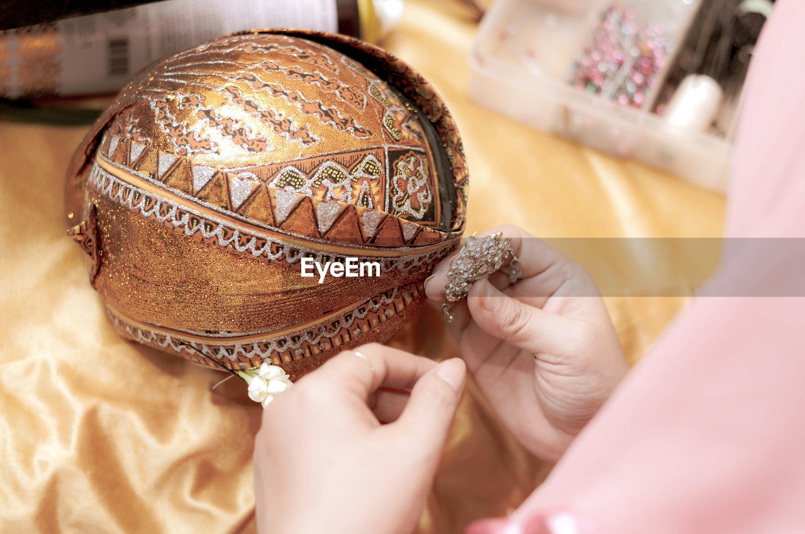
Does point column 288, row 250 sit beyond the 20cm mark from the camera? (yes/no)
Yes.
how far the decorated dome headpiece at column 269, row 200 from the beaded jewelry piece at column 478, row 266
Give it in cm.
Approximately 11.4cm.
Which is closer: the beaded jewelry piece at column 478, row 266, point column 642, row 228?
That would be the beaded jewelry piece at column 478, row 266.
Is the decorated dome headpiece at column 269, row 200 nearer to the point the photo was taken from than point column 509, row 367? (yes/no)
Yes.
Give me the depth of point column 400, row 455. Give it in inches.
About 13.2in from the camera.
